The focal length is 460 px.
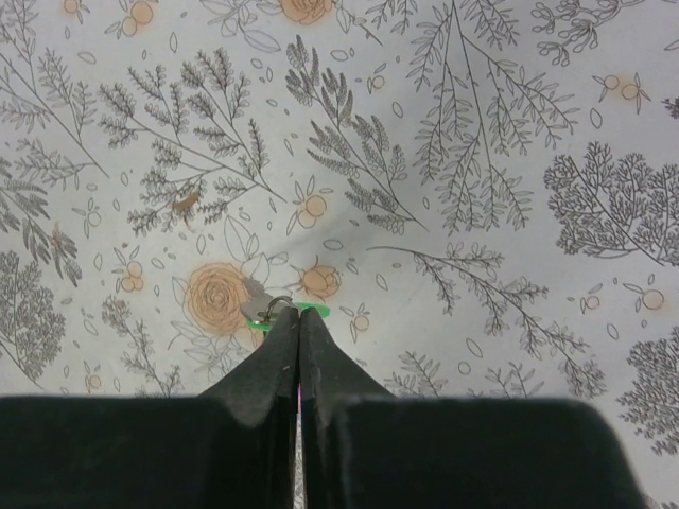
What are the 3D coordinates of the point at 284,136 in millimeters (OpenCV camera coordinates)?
(-28, -60, 233)

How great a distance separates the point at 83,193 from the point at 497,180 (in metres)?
0.220

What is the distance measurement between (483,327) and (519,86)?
11.6cm

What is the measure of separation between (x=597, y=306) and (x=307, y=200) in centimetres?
14.8

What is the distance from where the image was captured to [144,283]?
0.247 metres

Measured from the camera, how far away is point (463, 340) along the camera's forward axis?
233mm

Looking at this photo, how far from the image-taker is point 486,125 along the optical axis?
0.735 feet

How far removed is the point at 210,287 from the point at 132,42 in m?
0.138

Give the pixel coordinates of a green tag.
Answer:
(313, 311)

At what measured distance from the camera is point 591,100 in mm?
219

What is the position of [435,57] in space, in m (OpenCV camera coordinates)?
(0.045, -0.094, 0.224)

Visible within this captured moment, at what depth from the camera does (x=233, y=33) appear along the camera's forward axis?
0.232 metres

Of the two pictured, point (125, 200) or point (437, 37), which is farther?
point (125, 200)

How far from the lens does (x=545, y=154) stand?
0.731 feet

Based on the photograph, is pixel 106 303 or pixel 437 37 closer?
pixel 437 37

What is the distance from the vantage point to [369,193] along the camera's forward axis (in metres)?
0.231

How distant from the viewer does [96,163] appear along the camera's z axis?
24.4cm

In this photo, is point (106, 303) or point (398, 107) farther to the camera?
point (106, 303)
